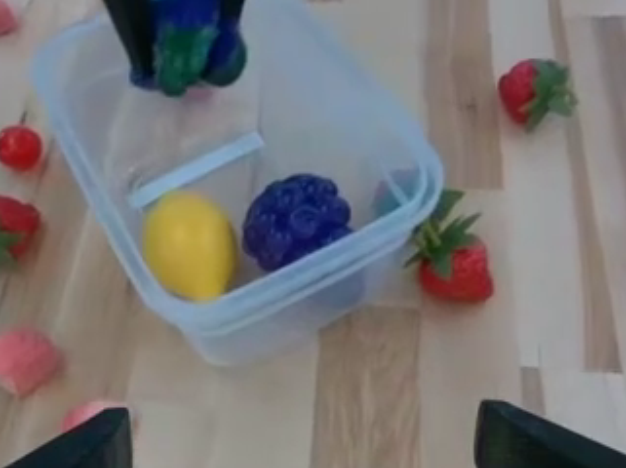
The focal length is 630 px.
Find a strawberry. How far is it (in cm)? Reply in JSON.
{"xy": [533, 88], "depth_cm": 32.8}
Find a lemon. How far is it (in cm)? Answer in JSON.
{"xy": [186, 231], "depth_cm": 28.6}
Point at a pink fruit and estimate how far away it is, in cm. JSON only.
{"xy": [22, 357], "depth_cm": 28.7}
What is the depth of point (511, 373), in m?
0.283
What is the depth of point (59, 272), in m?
0.332
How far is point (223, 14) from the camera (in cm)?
25.0
